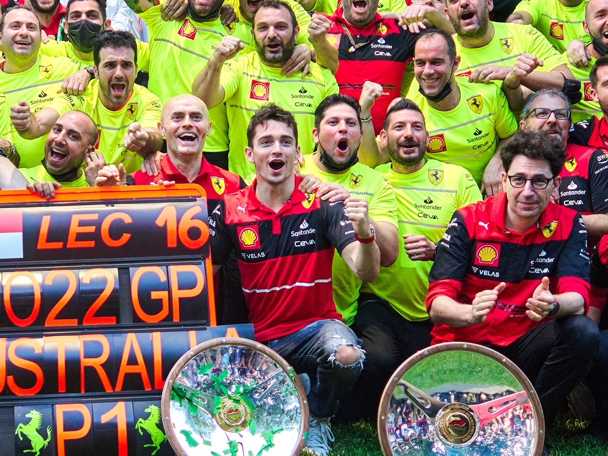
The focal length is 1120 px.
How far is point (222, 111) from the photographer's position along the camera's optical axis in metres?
6.62

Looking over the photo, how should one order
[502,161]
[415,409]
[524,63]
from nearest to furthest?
[415,409] → [502,161] → [524,63]

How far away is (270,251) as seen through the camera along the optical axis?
216 inches

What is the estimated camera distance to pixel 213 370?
4.76 meters

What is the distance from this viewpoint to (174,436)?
15.4 feet

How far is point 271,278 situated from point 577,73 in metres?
2.62

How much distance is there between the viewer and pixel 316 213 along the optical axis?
216 inches

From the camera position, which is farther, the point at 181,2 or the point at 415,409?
the point at 181,2

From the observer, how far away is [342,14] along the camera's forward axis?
24.0 feet

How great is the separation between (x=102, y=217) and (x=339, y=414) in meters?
1.66

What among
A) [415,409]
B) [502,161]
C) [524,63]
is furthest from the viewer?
[524,63]

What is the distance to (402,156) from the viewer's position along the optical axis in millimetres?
5912

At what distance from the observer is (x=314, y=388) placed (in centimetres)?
540

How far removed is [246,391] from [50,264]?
3.67 ft

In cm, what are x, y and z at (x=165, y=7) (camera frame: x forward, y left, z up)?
(672, 84, 134)

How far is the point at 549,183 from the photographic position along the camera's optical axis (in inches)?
213

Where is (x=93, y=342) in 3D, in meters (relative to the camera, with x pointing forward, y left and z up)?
(5.03, 0.95, -0.52)

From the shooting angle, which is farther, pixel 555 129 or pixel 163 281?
pixel 555 129

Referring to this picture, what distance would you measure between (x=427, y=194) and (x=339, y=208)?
0.65 metres

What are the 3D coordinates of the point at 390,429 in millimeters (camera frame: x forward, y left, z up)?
(4662, -335, -808)

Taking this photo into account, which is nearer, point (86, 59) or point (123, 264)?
point (123, 264)

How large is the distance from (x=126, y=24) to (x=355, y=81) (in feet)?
4.78

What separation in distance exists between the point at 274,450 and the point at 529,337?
1411mm
